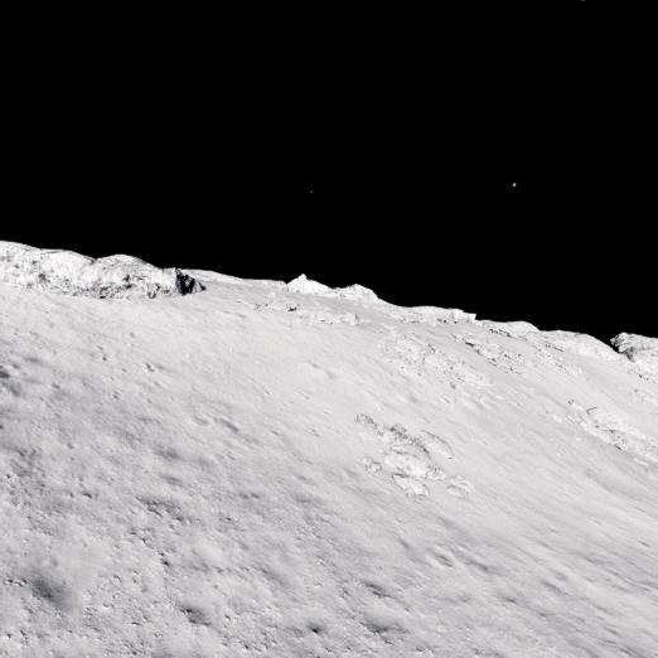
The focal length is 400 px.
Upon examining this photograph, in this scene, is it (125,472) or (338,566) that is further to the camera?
(125,472)

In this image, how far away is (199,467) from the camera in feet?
37.7

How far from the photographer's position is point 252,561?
28.2 feet

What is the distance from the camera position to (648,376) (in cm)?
4996

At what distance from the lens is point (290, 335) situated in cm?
2619

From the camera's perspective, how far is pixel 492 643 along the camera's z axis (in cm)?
825

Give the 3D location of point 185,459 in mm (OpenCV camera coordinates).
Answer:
(-4222, 3885, 11623)

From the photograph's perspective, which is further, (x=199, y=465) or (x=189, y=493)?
(x=199, y=465)

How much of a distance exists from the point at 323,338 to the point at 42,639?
2209cm

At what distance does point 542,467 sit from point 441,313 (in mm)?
35068

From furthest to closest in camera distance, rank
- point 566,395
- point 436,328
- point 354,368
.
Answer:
point 436,328
point 566,395
point 354,368

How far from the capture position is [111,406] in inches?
519

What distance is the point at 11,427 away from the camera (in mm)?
10461

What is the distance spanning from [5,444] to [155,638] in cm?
661

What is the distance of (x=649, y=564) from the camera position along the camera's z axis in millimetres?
13713

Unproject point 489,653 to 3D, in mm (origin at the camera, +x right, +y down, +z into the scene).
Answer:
(3323, 6726, 7951)

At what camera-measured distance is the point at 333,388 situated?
67.0 ft

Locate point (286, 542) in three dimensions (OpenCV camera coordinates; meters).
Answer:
(-1.03, 5.25, 9.52)

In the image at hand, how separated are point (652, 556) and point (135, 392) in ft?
65.0

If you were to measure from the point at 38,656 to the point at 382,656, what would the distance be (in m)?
5.64

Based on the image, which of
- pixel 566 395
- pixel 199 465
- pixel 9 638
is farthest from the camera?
pixel 566 395

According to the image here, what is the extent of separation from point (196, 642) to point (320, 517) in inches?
197
